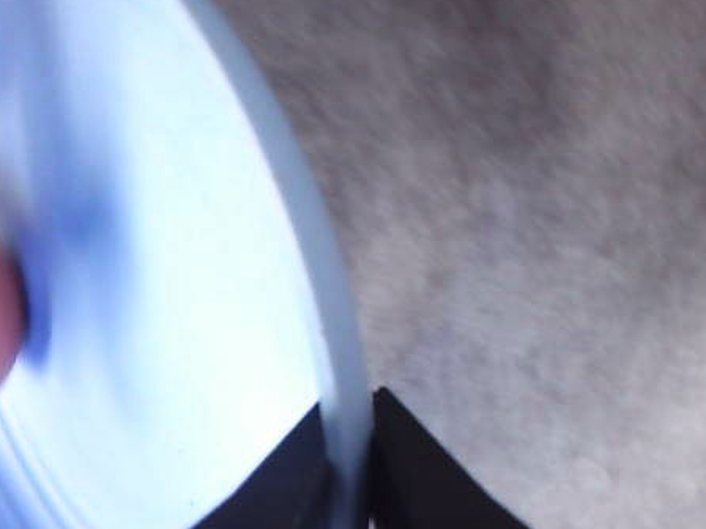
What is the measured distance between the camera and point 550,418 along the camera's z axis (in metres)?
0.19

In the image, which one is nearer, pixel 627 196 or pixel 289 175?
pixel 289 175

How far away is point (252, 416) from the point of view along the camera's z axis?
0.464 feet

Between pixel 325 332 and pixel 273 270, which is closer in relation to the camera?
pixel 325 332

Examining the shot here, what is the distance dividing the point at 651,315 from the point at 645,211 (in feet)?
0.08

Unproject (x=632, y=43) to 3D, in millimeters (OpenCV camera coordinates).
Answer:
(65, -51, 163)

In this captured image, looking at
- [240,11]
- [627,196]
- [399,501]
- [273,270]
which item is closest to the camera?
[399,501]

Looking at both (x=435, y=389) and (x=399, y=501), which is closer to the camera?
(x=399, y=501)

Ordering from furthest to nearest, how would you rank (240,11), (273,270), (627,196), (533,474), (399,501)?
(240,11)
(533,474)
(627,196)
(273,270)
(399,501)

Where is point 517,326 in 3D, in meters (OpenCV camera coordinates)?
(0.044, 0.017, 0.191)

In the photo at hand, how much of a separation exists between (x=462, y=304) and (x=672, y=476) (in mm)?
66

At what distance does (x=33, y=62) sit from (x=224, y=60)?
9.5cm

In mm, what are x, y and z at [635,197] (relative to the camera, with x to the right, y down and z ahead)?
(67, -16, 167)

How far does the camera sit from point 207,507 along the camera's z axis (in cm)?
15.6

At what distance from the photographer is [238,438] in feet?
0.48

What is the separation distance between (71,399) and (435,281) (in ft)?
0.34

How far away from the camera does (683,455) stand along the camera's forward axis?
16.9 centimetres

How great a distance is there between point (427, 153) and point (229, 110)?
0.382 ft

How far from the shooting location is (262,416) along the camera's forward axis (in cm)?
13.9

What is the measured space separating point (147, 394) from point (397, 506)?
9.7cm

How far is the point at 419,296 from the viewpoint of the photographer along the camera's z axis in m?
0.21

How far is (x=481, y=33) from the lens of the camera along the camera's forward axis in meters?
0.19

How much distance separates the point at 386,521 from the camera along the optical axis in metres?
0.10
